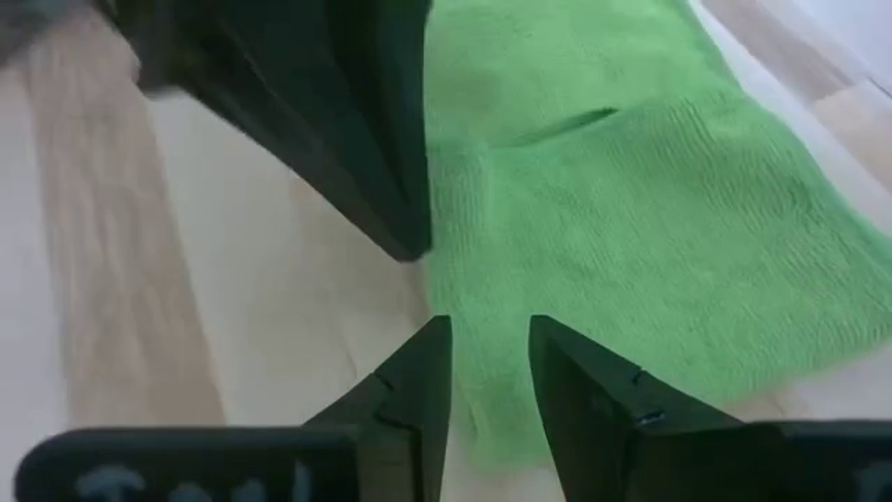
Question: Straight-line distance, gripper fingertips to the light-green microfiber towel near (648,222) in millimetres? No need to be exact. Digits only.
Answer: 87

